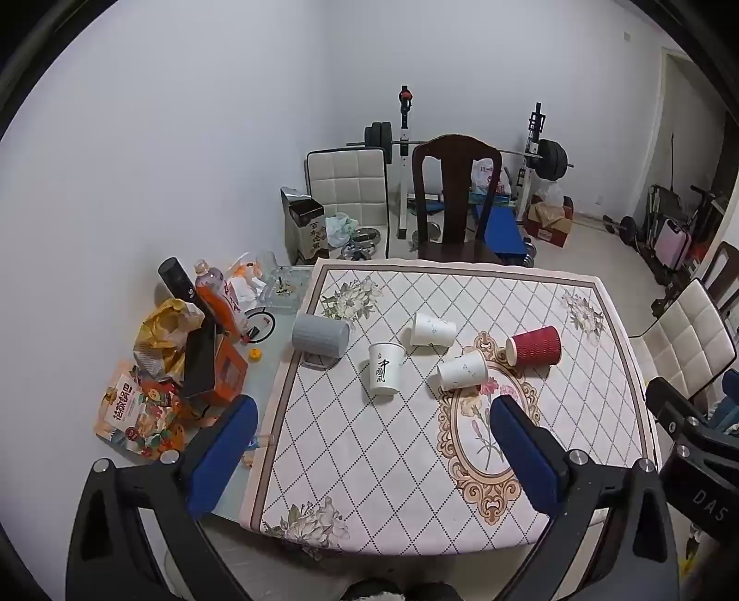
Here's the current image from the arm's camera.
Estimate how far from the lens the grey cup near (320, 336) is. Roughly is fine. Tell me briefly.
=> The grey cup near (320, 336) is at a depth of 56cm.
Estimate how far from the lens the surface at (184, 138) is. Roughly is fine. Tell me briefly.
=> The surface at (184, 138) is at a depth of 49cm.
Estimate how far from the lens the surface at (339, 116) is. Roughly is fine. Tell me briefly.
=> The surface at (339, 116) is at a depth of 177cm.
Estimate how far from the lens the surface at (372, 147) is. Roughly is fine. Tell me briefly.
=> The surface at (372, 147) is at a depth of 123cm.
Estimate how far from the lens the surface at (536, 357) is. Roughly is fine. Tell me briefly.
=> The surface at (536, 357) is at a depth of 51cm.
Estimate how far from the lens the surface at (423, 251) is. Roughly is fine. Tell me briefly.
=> The surface at (423, 251) is at a depth of 137cm.
